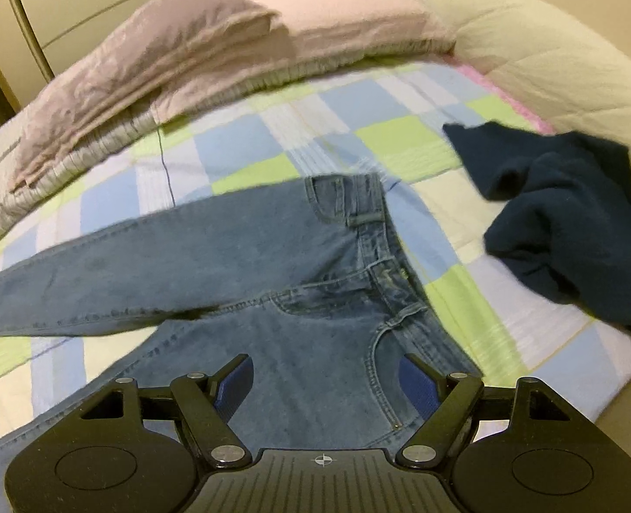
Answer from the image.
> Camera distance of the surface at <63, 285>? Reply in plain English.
Roughly 442 mm.
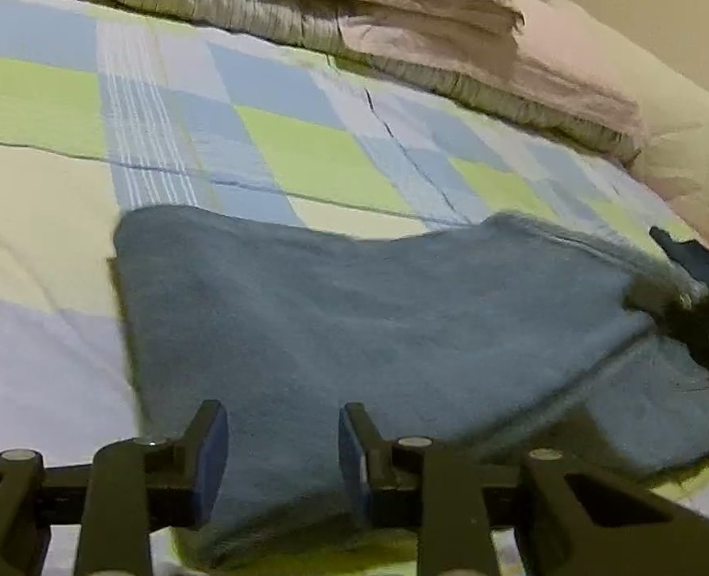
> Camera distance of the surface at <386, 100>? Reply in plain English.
Roughly 795 mm.
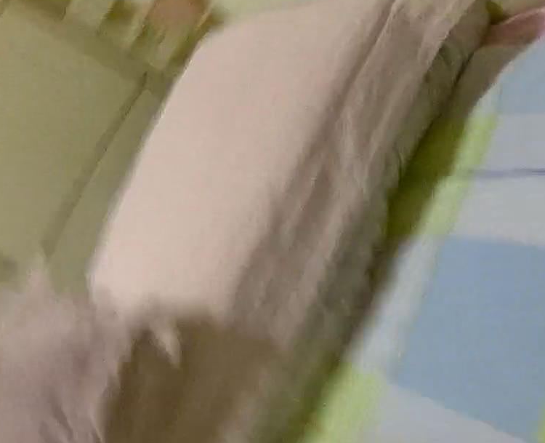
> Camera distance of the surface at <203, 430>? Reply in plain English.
Roughly 423 mm.
